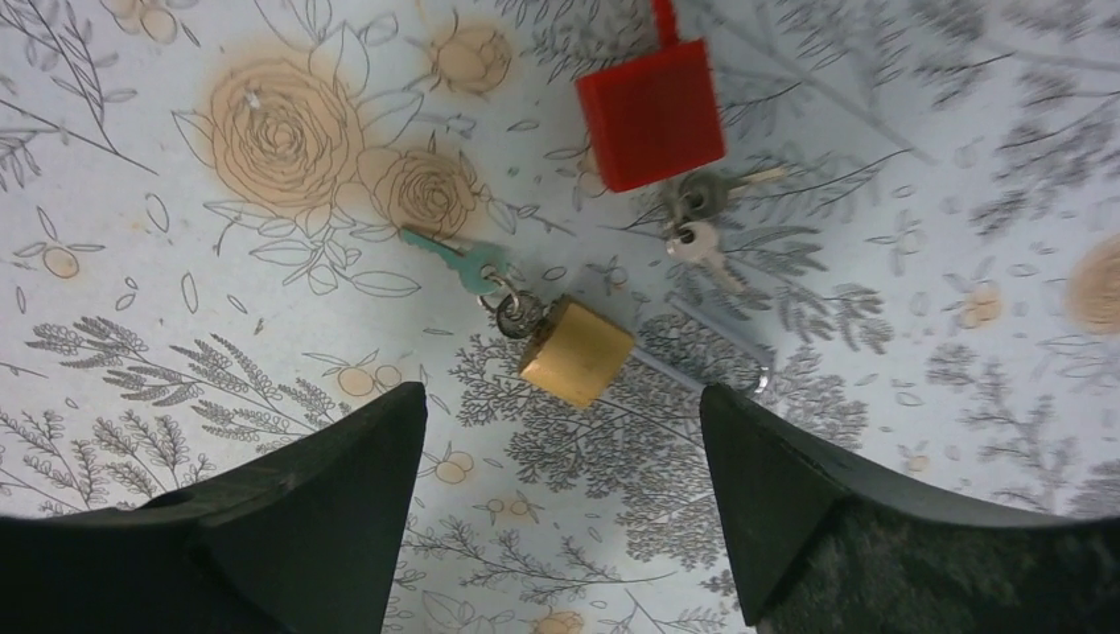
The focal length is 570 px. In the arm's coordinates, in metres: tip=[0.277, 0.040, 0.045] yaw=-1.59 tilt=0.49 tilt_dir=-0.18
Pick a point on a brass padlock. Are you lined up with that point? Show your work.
Brass padlock: pixel (581, 346)
Going straight down, the gripper lands at: (555, 348)
Error right in the image ≈ 0.008 m
Error up in the image ≈ 0.000 m
Image right, in the arm's axes = (cos(yaw), sin(yaw)) = (cos(-1.59), sin(-1.59)) = (-0.019, -1.000)
Image up, in the arm's axes = (-sin(yaw), cos(yaw)) = (1.000, -0.019)
Move = error right * image right + error up * image up = 0.008 * (-0.019, -1.000) + 0.000 * (1.000, -0.019) = (0.000, -0.008) m
Target = tip + move = (0.277, 0.040) + (0.000, -0.008) = (0.277, 0.032) m
Length of the move = sqrt(0.000^2 + (-0.008)^2) = 0.008 m
Lined up (within 0.02 m)? 0.008 < 0.02, so yes
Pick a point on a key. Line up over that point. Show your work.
Key: pixel (694, 245)
Going straight down, the gripper lands at: (555, 348)
Error right in the image ≈ 0.044 m
Error up in the image ≈ 0.029 m
Image right, in the arm's axes = (cos(yaw), sin(yaw)) = (cos(-1.59), sin(-1.59)) = (-0.019, -1.000)
Image up, in the arm's axes = (-sin(yaw), cos(yaw)) = (1.000, -0.019)
Move = error right * image right + error up * image up = 0.044 * (-0.019, -1.000) + 0.029 * (1.000, -0.019) = (0.028, -0.045) m
Target = tip + move = (0.277, 0.040) + (0.028, -0.045) = (0.305, -0.005) m
Length of the move = sqrt(0.028^2 + (-0.045)^2) = 0.053 m
Lined up before the move (within 0.02 m)? 0.053 >= 0.02, so no
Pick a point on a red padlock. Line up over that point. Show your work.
Red padlock: pixel (647, 99)
Going straight down, the gripper lands at: (555, 348)
Error right in the image ≈ 0.025 m
Error up in the image ≈ 0.071 m
Image right, in the arm's axes = (cos(yaw), sin(yaw)) = (cos(-1.59), sin(-1.59)) = (-0.019, -1.000)
Image up, in the arm's axes = (-sin(yaw), cos(yaw)) = (1.000, -0.019)
Move = error right * image right + error up * image up = 0.025 * (-0.019, -1.000) + 0.071 * (1.000, -0.019) = (0.071, -0.026) m
Target = tip + move = (0.277, 0.040) + (0.071, -0.026) = (0.348, 0.014) m
Length of the move = sqrt(0.071^2 + (-0.026)^2) = 0.076 m
Lined up before the move (within 0.02 m)? 0.076 >= 0.02, so no
